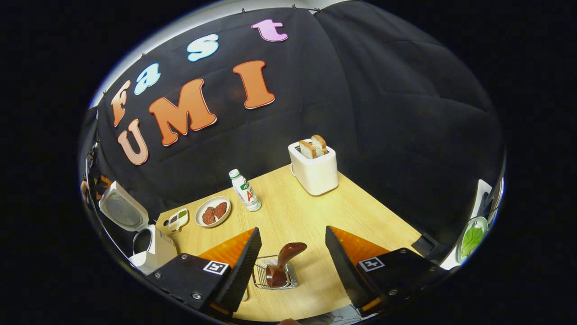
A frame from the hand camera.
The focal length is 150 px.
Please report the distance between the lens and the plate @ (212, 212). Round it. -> In this image, the depth of the plate @ (212, 212) is roughly 0.57 meters.
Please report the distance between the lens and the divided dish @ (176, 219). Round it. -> In this image, the depth of the divided dish @ (176, 219) is roughly 0.57 meters.
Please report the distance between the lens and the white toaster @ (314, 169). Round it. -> In this image, the depth of the white toaster @ (314, 169) is roughly 0.45 meters.
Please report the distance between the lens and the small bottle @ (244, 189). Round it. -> In this image, the depth of the small bottle @ (244, 189) is roughly 0.48 meters.
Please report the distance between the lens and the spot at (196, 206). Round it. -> In this image, the depth of the spot at (196, 206) is roughly 0.67 meters.
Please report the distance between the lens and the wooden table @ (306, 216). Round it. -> In this image, the depth of the wooden table @ (306, 216) is roughly 0.44 meters.
